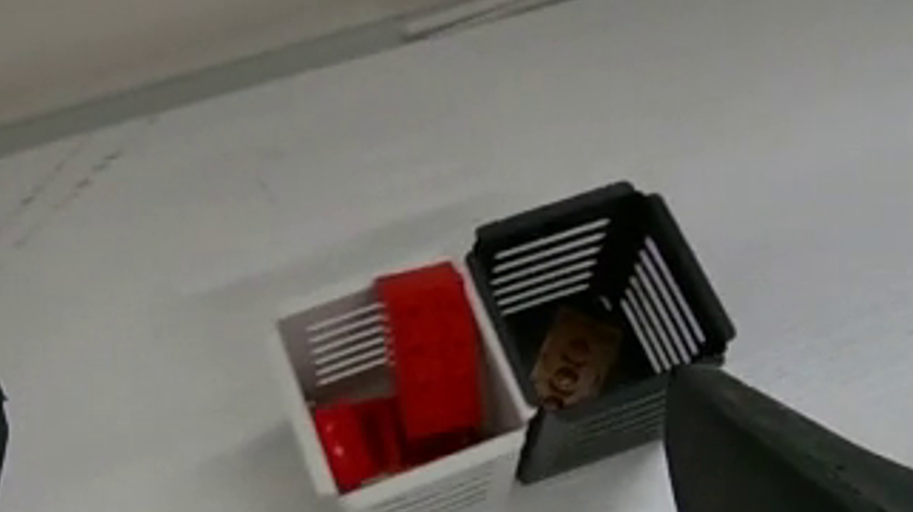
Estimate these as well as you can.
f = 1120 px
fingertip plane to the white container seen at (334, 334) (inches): 7.4
